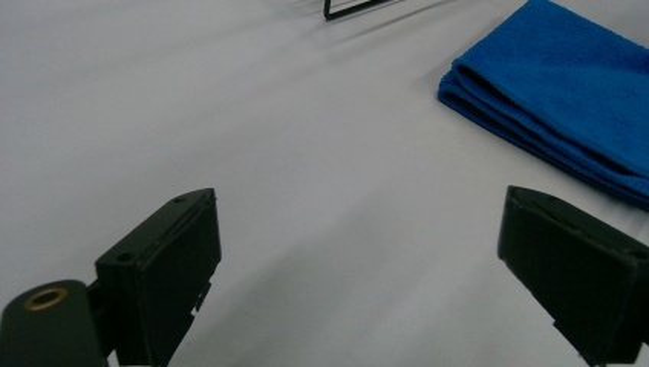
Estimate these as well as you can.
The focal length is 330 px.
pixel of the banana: Banana not found
